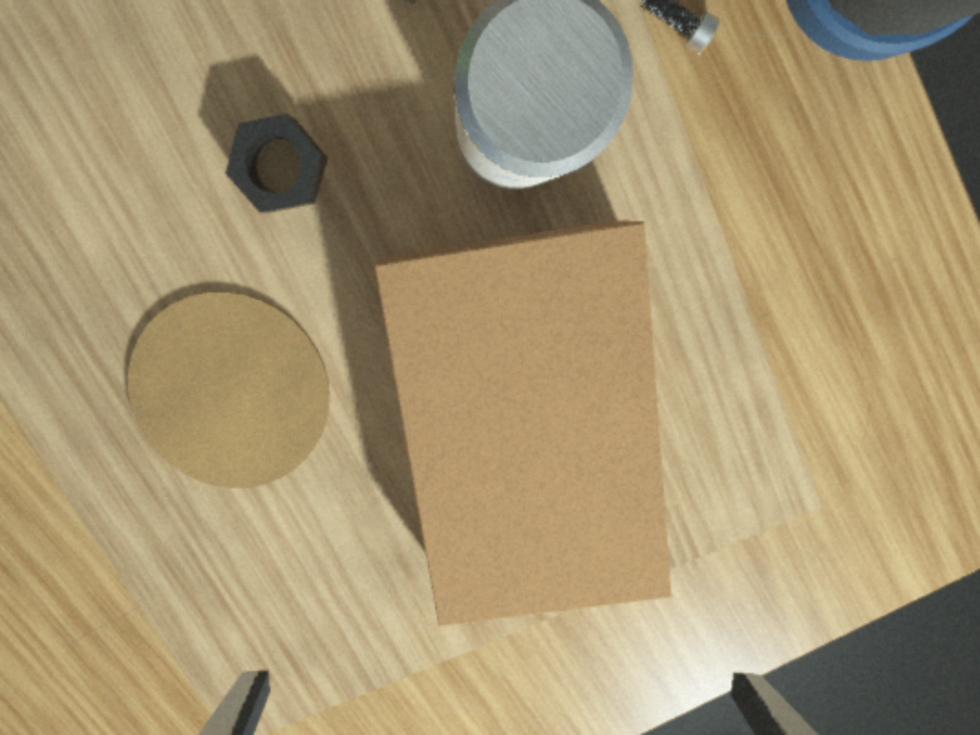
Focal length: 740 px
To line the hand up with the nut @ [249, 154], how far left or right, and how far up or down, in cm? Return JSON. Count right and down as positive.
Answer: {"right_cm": -10.0, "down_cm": -11.5}
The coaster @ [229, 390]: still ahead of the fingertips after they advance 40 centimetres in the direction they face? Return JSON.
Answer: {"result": false}
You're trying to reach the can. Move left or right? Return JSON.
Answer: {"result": "right"}
